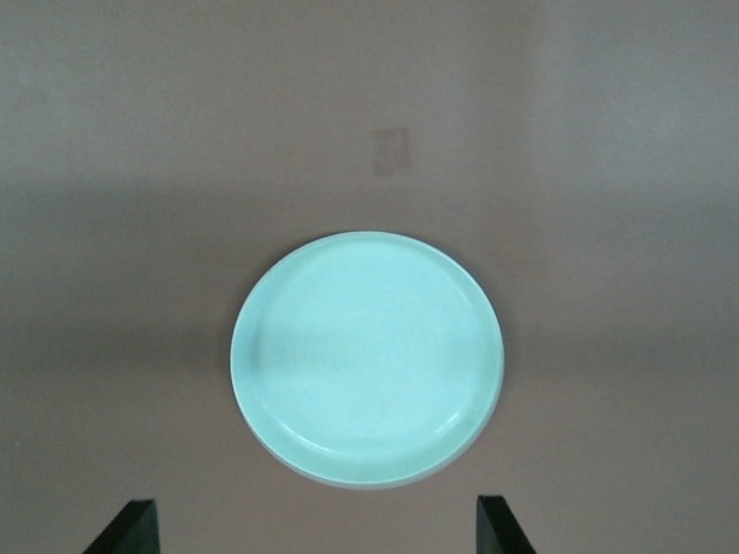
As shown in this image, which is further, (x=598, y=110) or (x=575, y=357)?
(x=575, y=357)

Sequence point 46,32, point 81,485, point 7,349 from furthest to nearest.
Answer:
point 81,485 → point 7,349 → point 46,32

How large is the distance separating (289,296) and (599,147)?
0.227 metres

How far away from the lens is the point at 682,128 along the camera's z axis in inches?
14.07

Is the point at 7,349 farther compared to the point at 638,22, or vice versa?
the point at 7,349

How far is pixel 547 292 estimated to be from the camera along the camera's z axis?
1.242 ft

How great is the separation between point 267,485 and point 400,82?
0.304 m

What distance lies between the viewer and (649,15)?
1.122ft

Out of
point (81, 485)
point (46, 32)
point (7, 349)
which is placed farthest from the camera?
point (81, 485)

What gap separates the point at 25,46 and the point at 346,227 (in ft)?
0.742

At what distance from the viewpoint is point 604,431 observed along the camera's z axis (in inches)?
15.91

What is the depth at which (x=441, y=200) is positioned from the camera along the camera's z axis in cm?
36.1

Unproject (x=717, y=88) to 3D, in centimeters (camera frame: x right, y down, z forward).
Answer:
(22.1, -12.0, 35.3)

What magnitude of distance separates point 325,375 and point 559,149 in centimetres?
21.9

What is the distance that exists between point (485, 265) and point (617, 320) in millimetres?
105

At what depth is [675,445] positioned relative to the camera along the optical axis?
409mm

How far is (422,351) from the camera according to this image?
381mm

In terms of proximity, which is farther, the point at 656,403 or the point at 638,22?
the point at 656,403

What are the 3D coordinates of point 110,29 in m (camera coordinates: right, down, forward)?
(-0.158, -0.151, 0.330)

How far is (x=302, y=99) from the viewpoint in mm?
343

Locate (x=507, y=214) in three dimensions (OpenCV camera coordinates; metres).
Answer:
(0.092, -0.041, 0.365)

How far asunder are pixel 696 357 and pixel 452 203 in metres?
0.215

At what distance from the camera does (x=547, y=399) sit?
39.7 centimetres
